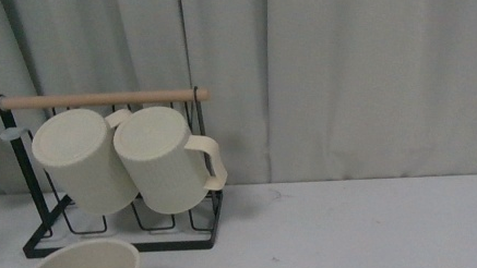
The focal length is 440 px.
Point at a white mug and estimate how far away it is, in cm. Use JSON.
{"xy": [71, 146], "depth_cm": 42.1}
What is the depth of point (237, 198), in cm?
62.1
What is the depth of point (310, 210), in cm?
59.0
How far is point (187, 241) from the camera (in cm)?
51.9
